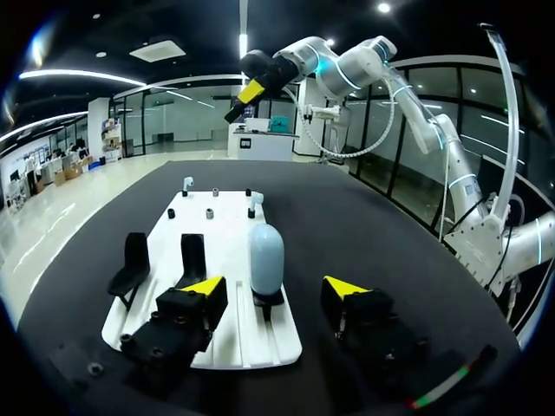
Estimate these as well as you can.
[INFO] the case depth from viewpoint: 105 mm
[INFO] the case measured width: 20 mm
